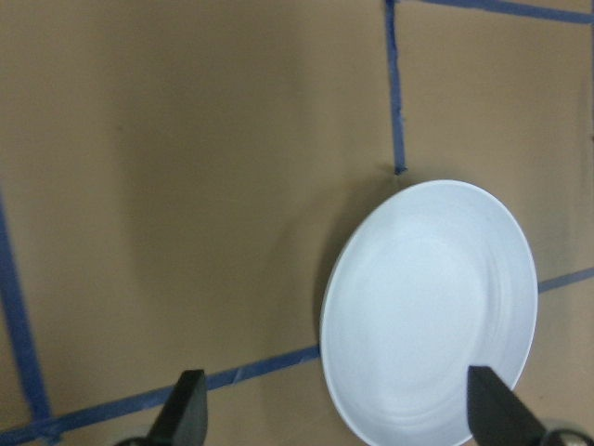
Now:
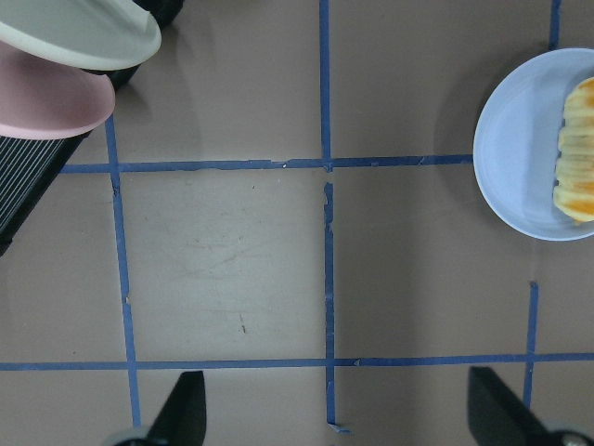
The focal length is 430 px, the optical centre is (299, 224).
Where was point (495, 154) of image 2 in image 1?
[345, 326]
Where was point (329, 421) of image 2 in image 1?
out of view
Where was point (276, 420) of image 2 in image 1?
out of view
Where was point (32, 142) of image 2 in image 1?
out of view
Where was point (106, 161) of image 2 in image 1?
out of view
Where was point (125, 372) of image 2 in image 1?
out of view
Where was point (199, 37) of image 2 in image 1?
out of view
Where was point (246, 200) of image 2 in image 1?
out of view
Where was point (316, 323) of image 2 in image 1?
out of view
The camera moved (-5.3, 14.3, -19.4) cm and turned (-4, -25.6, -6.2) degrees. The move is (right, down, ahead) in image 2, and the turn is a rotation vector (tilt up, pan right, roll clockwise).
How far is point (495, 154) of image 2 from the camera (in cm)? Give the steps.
In image 1: (345, 326)
Lens distortion: small
Without the rotation = (345, 326) rotated by (4, 25.6, 6.2) degrees = (549, 324)
Disparity in y = 324 − 154 = 170 px
Pixels from centre = 324 − 224 = 100 px
Depth = (focal length × move down − pixels from centre × move ahead) / disparity = (430 × 14.3 − 100 × (-19.4)) / 170 = (6149 − (-1940)) / 170 = 8089 / 170 = 47.6 cm
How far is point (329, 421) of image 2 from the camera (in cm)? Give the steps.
In image 1: out of view, so can't triangulate
Estimated depth ≈ 53.5 cm
